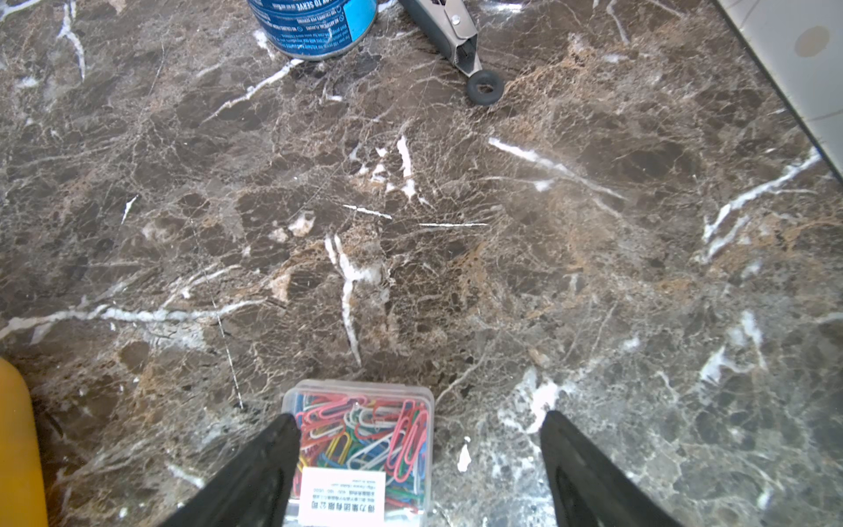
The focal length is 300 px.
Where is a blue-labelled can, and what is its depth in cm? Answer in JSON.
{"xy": [314, 30], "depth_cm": 18.2}
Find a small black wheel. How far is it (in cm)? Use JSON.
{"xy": [484, 86], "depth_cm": 18.8}
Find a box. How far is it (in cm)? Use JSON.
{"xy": [361, 481], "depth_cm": 12.3}
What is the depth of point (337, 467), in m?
0.126
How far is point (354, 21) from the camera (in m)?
0.189
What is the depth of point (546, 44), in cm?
19.8
